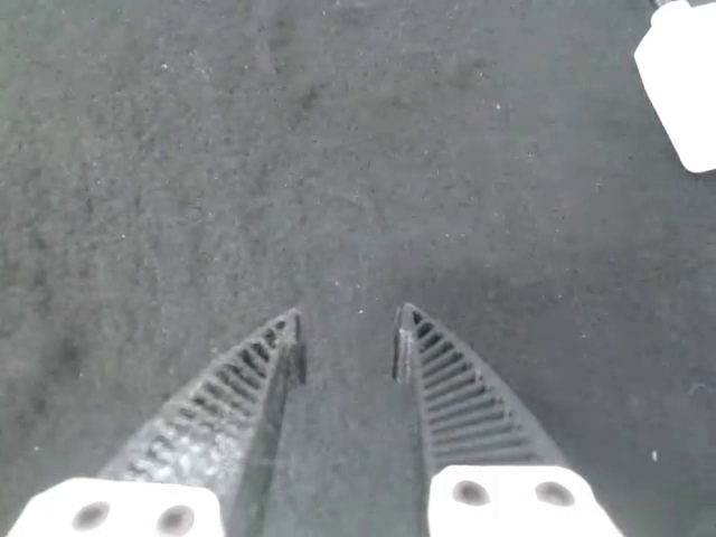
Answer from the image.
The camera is 160 mm above the table.
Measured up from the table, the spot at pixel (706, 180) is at 0 mm.
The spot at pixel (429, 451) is 66 mm above the table.
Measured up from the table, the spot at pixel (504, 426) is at 61 mm.
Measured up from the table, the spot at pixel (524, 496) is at 76 mm.
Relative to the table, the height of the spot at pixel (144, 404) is 0 mm.
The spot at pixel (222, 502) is 79 mm above the table.
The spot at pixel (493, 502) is 77 mm above the table.
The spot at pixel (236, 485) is 77 mm above the table.
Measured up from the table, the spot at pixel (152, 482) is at 79 mm.
